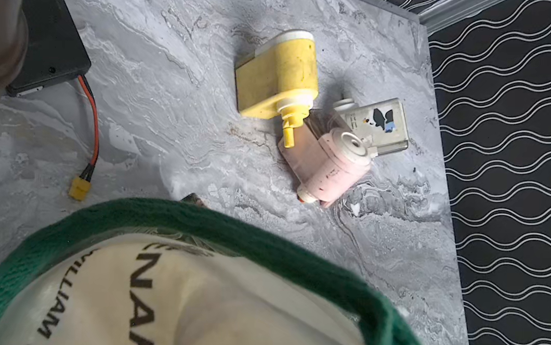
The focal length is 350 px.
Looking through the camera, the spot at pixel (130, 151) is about 303 mm away.
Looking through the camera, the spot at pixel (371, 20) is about 668 mm away.
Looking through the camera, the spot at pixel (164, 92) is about 341 mm away.
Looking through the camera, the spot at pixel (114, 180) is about 288 mm away.
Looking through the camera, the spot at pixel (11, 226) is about 222 mm away.
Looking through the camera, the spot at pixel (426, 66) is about 798 mm away.
